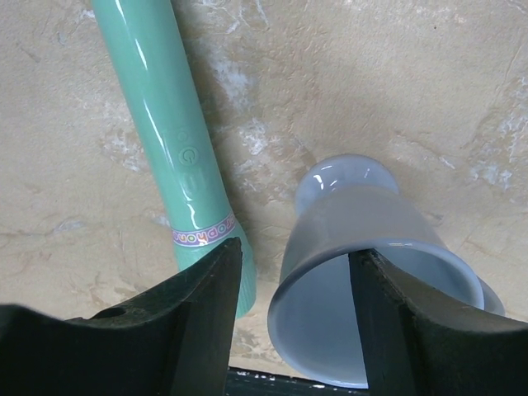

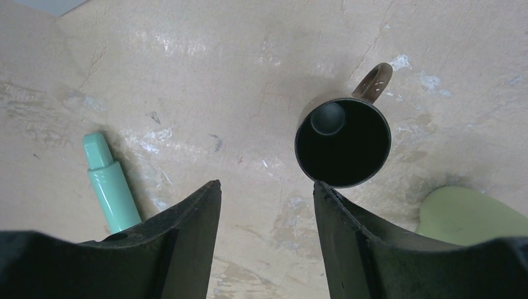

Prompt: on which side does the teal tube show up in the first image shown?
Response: Left

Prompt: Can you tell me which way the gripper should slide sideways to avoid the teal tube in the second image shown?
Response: Right

